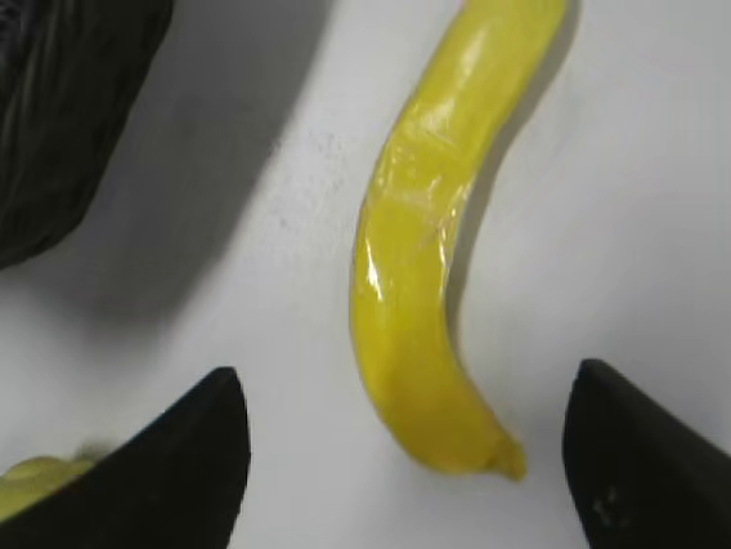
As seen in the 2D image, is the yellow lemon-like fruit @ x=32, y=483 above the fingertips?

No.

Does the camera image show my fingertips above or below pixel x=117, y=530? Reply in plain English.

The fingertips appear above pixel x=117, y=530 in the camera image.

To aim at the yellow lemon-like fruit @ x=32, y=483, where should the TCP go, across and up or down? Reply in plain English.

That's 12.4 centimeters to the left and 7.4 centimeters down.

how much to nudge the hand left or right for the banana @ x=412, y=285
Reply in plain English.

0.3 centimeters to the right, approximately.

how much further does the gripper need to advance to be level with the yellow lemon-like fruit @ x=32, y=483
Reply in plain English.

6.9 centimeters along the approach axis.

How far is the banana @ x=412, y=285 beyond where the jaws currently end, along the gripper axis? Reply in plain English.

Looks like 8.0 centimeters.

